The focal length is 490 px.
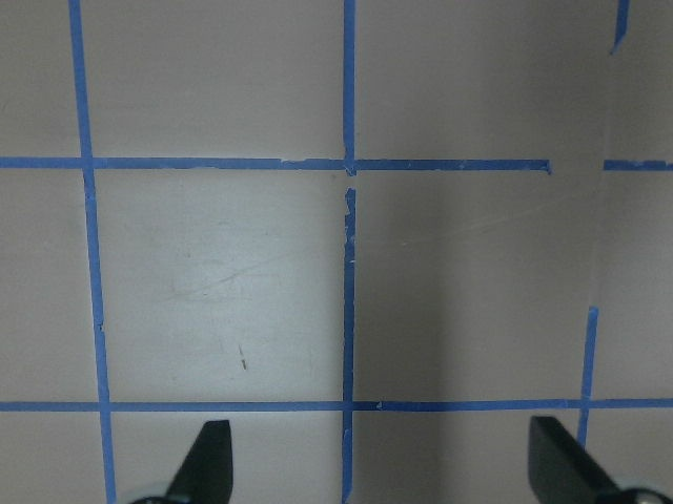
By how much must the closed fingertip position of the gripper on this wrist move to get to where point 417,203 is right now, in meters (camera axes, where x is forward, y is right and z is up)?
(0.295, 0.061, 0.105)

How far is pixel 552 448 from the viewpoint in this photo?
0.422ft

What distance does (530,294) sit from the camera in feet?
1.55

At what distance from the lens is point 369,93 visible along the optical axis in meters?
0.44

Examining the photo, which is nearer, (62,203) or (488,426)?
(62,203)

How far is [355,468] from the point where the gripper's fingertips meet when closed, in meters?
0.38

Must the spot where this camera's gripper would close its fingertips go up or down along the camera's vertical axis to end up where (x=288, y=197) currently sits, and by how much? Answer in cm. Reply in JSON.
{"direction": "up", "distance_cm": 10.9}

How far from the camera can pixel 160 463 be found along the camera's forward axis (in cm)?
49.3

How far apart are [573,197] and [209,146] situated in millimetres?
340

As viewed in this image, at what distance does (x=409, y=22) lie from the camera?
1.404ft

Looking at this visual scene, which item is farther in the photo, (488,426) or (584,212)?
(488,426)

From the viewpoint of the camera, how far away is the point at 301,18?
0.42 m

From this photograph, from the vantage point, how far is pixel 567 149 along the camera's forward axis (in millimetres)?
450

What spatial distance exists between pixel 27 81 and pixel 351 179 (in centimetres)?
29.8

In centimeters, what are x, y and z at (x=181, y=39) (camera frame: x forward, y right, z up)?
(42.5, -13.8, 18.8)

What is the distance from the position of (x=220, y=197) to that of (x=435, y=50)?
9.23 inches

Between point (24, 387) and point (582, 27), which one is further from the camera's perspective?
point (24, 387)

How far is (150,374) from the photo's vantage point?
1.564 feet

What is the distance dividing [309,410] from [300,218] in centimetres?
19.1

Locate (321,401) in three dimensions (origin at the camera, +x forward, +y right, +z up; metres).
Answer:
(0.486, -0.018, -0.147)

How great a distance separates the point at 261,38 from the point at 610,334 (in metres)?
0.43

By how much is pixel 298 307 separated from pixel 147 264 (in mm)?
147

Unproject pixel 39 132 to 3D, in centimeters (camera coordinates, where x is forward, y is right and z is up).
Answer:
(43.5, -26.8, 10.9)

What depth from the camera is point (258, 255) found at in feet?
1.51

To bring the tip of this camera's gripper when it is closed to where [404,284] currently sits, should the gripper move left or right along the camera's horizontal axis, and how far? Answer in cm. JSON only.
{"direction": "right", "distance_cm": 5.0}
